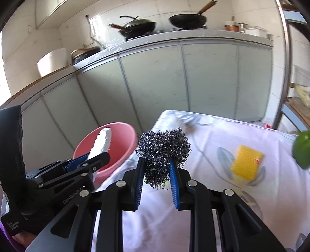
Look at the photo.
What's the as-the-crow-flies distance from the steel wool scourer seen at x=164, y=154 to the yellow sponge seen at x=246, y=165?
roughly 7.7 inches
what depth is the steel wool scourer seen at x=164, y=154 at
It's roughly 4.5 inches from the lens.
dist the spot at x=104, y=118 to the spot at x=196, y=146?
About 34.3 inches, straight-line.
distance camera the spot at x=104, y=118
38.3 inches.
